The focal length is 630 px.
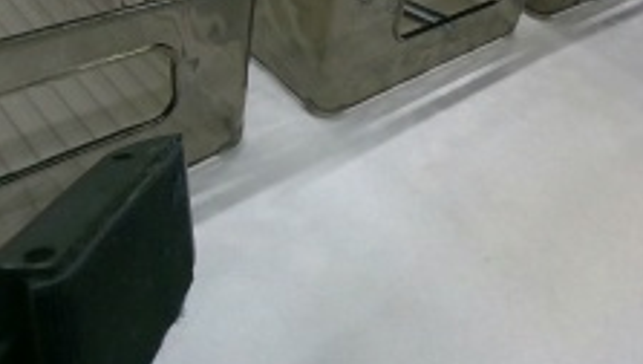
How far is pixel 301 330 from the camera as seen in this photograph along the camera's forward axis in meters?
0.202

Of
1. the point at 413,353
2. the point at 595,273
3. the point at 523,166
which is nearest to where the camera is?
the point at 413,353

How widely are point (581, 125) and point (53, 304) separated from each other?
0.279 m

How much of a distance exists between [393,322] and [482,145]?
0.338 feet

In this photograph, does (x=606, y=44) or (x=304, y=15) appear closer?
(x=304, y=15)

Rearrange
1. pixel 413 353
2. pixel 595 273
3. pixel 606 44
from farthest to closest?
1. pixel 606 44
2. pixel 595 273
3. pixel 413 353

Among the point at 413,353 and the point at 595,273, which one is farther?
the point at 595,273

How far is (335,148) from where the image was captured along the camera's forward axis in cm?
26.1

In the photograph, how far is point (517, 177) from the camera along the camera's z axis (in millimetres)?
264

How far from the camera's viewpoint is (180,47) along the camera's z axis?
0.197 metres

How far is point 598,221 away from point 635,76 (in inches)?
5.03

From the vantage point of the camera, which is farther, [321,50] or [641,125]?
[641,125]

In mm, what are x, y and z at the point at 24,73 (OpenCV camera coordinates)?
(-78, -29, 169)

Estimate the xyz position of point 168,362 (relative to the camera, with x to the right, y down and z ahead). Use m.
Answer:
(-0.043, 0.052, 0.190)

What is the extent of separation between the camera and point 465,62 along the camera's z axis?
0.318 m

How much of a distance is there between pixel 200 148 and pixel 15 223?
2.58 inches

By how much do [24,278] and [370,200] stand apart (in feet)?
0.605

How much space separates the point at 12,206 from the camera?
0.196 metres

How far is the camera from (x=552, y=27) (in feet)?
1.172

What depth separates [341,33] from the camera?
240 millimetres

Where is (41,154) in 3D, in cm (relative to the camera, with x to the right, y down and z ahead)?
(-10.1, -1.0, 23.5)

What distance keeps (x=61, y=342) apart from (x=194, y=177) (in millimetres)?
175

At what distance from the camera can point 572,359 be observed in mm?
207
